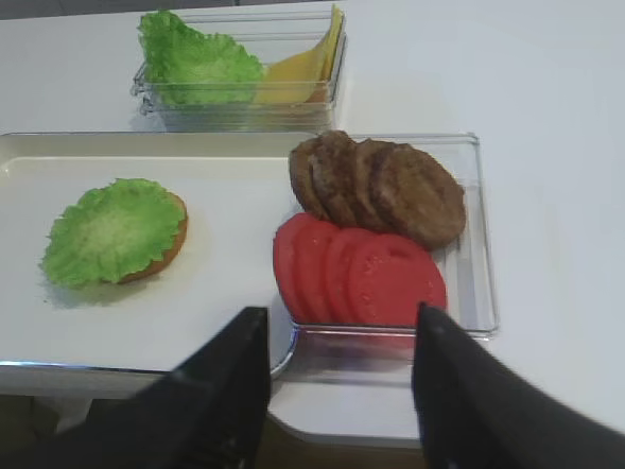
* **the round red tomato slices @ <360, 271> fingertip range:** 236 mm
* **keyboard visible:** 0
